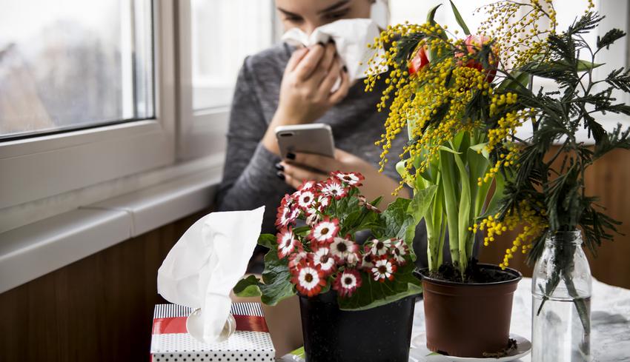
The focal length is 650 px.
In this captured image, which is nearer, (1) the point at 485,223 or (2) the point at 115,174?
(1) the point at 485,223

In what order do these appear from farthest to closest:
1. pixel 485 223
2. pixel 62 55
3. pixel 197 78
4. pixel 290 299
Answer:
pixel 197 78 → pixel 62 55 → pixel 290 299 → pixel 485 223

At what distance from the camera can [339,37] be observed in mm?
1417

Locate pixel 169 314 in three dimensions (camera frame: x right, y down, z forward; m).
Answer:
(-0.17, 0.15, 0.74)

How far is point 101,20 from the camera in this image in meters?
1.38

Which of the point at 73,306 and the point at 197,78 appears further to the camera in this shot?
the point at 197,78

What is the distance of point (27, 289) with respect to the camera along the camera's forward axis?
1011mm

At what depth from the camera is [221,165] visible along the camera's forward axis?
1.82 meters

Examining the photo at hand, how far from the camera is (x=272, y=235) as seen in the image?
744 mm

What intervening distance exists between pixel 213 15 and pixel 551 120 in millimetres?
1383

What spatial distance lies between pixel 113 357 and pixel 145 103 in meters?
0.59

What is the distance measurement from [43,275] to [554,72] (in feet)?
2.61

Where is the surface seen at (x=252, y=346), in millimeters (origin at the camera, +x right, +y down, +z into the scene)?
(-63, 166, 655)

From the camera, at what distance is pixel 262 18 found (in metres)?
2.15

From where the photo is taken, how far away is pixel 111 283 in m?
1.24

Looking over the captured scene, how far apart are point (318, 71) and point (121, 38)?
0.44m

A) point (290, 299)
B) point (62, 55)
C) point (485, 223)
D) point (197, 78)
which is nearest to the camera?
point (485, 223)

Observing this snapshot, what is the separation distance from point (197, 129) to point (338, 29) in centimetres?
52

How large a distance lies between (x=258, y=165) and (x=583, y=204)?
2.80ft

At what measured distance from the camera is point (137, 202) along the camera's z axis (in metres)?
1.32

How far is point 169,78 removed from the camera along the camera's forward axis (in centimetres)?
157

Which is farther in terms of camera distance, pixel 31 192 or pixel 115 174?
pixel 115 174

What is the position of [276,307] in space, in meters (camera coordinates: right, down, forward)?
(-0.06, 0.20, 1.02)
